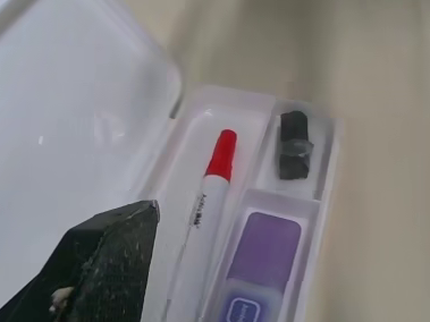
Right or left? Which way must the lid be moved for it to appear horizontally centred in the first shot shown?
right
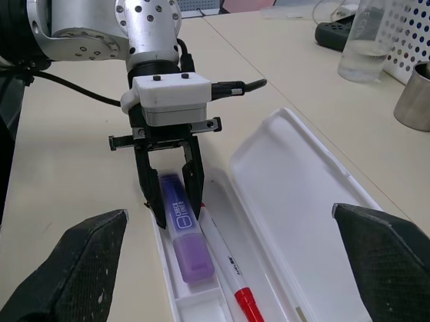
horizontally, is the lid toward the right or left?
right
